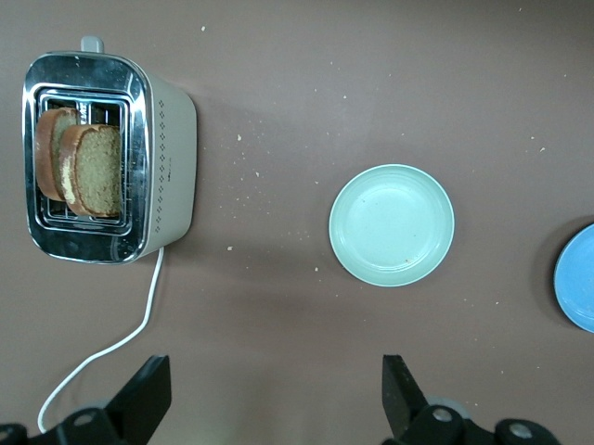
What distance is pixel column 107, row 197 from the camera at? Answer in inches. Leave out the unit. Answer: 16.9
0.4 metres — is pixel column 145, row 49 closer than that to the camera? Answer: no
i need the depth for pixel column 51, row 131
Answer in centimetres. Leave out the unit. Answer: 37.8
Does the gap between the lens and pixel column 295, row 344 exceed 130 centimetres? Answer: no
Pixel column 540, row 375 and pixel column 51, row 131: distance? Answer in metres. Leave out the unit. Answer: 0.809
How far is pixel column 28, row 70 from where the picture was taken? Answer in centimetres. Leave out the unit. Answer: 40.7
